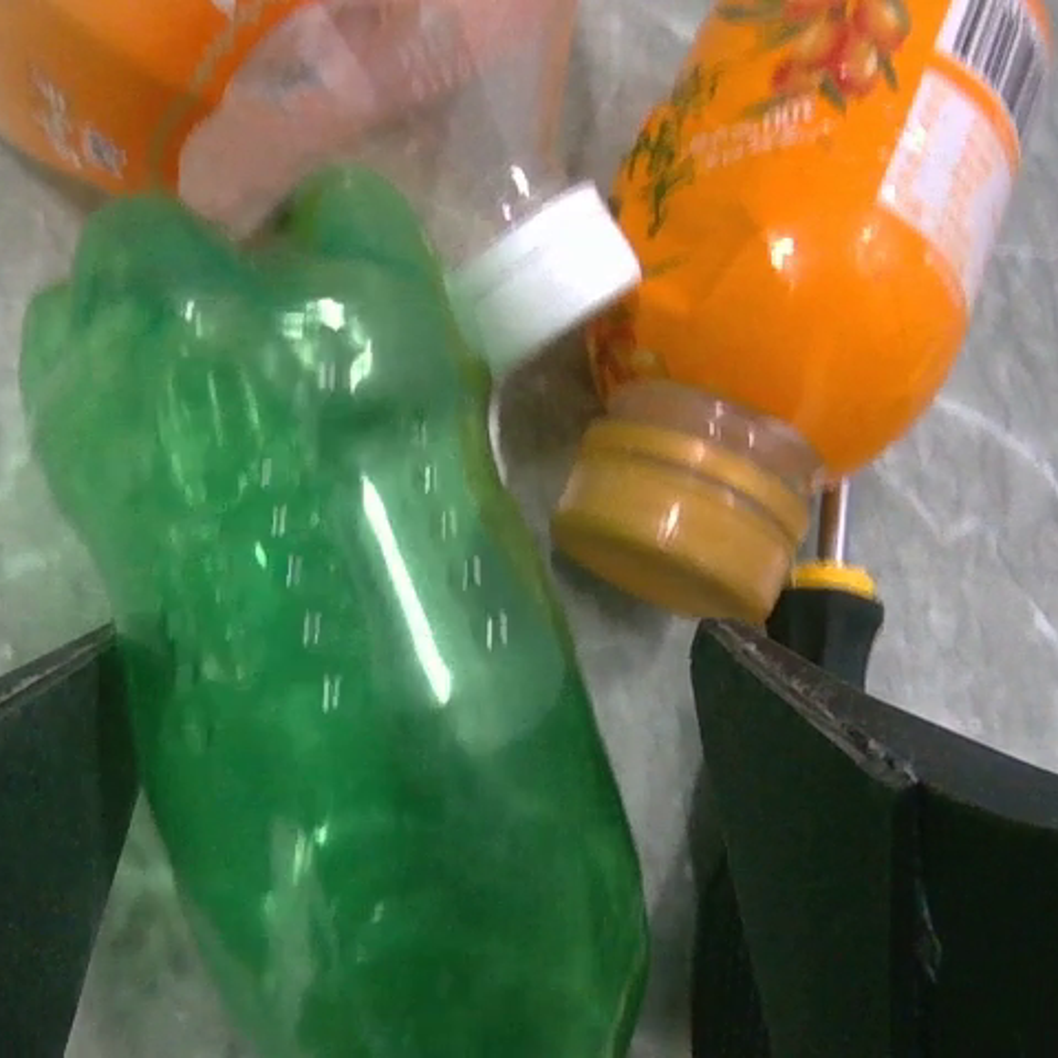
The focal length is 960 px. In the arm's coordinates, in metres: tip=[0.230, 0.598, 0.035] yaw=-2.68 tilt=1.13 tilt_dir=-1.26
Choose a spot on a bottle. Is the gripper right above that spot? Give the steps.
Bottle: at (384, 794)
Where the gripper would land: (425, 644)
Offset right in the picture ~ -0.014 m
Offset up in the picture ~ -0.021 m
Picture right, in the arm's axes = (cos(yaw), sin(yaw)) = (cos(-2.68), sin(-2.68)) = (-0.895, -0.445)
Picture up, in the arm's axes = (-sin(yaw), cos(yaw)) = (0.445, -0.895)
Move = offset right * picture right + offset up * picture up = -0.014 * (-0.895, -0.445) + (-0.021) * (0.445, -0.895) = (0.003, 0.025) m
New position = tip + move = (0.230, 0.598) + (0.003, 0.025) = (0.233, 0.623) m
Length of the move = sqrt(0.003**2 + 0.025**2) = 0.025 m
Lined up (within 0.02 m)? 0.025 >= 0.02, so no
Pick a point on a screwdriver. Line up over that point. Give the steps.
Screwdriver: at (825, 618)
Where the gripper would land: (425, 644)
Offset right in the picture ~ 0.076 m
Offset up in the picture ~ 0.008 m
Picture right, in the arm's axes = (cos(yaw), sin(yaw)) = (cos(-2.68), sin(-2.68)) = (-0.895, -0.445)
Picture up, in the arm's axes = (-sin(yaw), cos(yaw)) = (0.445, -0.895)
Move = offset right * picture right + offset up * picture up = 0.076 * (-0.895, -0.445) + 0.008 * (0.445, -0.895) = (-0.064, -0.041) m
New position = tip + move = (0.230, 0.598) + (-0.064, -0.041) = (0.166, 0.557) m
Length of the move = sqrt((-0.064)**2 + (-0.041)**2) = 0.076 m
Already lined up (within 0.02 m)? 0.076 >= 0.02, so no
